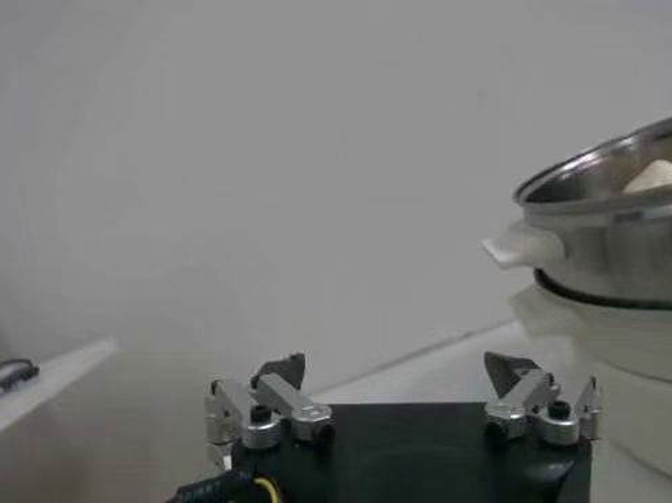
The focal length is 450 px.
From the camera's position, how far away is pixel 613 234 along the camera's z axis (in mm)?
259

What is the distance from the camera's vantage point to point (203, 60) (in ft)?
2.070

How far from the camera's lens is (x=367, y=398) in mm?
611

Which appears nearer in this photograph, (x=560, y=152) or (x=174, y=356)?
(x=560, y=152)

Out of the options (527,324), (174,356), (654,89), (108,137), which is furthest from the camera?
(174,356)

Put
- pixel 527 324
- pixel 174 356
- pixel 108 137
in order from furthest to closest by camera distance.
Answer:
pixel 174 356 → pixel 108 137 → pixel 527 324

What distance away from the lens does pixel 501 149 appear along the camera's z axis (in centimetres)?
60.9

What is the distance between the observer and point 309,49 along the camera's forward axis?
612 millimetres

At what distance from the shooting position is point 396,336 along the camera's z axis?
2.227 feet

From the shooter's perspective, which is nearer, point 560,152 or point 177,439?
point 560,152

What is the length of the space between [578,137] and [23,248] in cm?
82.6

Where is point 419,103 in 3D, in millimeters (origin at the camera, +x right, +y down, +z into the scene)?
(115, -203, 609)

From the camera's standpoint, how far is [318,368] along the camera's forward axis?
0.701 metres

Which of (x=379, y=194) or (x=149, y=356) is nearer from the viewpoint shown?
(x=379, y=194)

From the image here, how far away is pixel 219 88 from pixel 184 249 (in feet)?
0.777

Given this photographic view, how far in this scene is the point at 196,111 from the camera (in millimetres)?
644

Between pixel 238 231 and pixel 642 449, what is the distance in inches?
21.40

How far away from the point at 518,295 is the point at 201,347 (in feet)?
1.649

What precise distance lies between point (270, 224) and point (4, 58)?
0.429 m

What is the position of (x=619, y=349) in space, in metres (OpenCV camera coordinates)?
(0.197, 0.068, 0.295)

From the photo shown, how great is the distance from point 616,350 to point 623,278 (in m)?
0.064

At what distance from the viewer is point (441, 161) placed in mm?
621

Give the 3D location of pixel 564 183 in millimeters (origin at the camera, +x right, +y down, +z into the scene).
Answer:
(226, -67, 427)
